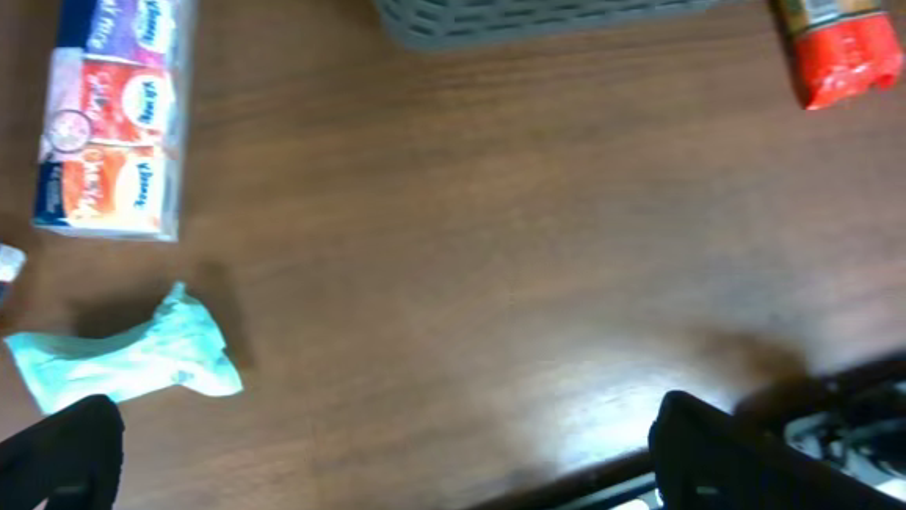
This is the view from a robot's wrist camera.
- fingertip move to the purple packet: 18 centimeters to the left, then 5 centimeters up, then 28 centimeters forward.
